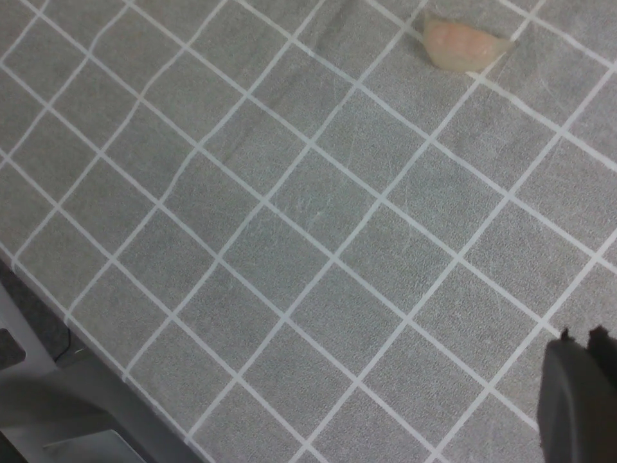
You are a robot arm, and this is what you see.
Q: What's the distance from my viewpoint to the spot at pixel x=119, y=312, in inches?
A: The spot at pixel x=119, y=312 sits about 12.6 in away.
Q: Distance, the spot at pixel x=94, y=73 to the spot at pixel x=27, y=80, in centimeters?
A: 4.5 cm or so.
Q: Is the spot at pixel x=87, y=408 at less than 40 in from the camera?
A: Yes.
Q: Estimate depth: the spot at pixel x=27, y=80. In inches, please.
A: Approximately 14.4 in.
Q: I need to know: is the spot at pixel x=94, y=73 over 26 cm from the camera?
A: Yes.
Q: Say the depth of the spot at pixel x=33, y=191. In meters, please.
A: I'd estimate 0.350 m.
